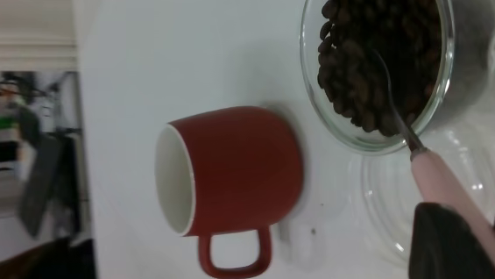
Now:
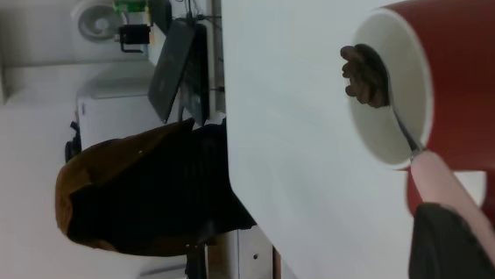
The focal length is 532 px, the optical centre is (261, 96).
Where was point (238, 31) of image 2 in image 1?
[98, 142]
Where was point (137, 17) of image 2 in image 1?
[4, 133]
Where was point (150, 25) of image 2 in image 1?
[18, 141]
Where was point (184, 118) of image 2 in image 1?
[59, 235]
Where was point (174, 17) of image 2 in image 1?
[42, 131]
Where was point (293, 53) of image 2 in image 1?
[142, 159]
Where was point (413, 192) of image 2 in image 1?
[203, 252]
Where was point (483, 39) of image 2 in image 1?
[228, 141]
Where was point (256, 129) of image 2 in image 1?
[118, 231]
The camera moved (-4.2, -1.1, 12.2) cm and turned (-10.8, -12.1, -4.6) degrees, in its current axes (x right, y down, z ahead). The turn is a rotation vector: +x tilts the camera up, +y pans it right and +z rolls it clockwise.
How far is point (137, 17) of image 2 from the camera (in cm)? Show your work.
In image 1: (4, 133)
Lens distortion: small
With the camera's turn undone = (4, 133) rotated by (10.8, 12.1, 4.6) degrees = (132, 18)
Disparity in x = 132 − 137 = -5 px, too small to triangulate
Depth by eye ≈ 245.8 cm
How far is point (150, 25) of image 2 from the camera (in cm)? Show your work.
In image 1: (18, 141)
Lens distortion: small
With the camera's turn undone = (18, 141) rotated by (10.8, 12.1, 4.6) degrees = (144, 26)
Disparity in x = 144 − 150 = -6 px, too small to triangulate
Depth by eye ≈ 229.1 cm
